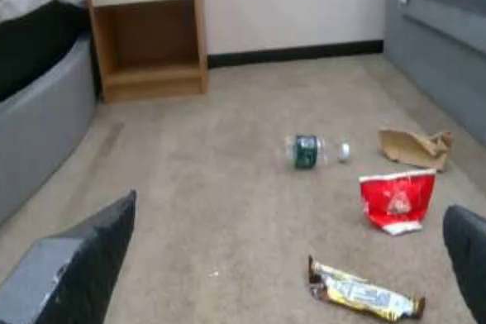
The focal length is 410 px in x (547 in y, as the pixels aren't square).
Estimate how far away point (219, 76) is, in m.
1.763
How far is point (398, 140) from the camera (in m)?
1.061
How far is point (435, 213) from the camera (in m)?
0.874
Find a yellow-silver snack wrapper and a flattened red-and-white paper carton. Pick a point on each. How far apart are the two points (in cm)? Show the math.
Yellow-silver snack wrapper: pixel (366, 297), depth ≈ 67.1 cm
Flattened red-and-white paper carton: pixel (397, 201), depth ≈ 83.4 cm
Gap in the image plane ≈ 16.4 cm
Depth gap = 83.4 - 67.1 = 16.3 cm
Straight-line distance = sqrt(gap in the image plane^2 + depth gap^2) = sqrt(16.4^2 + 16.3^2) = 23.1 cm
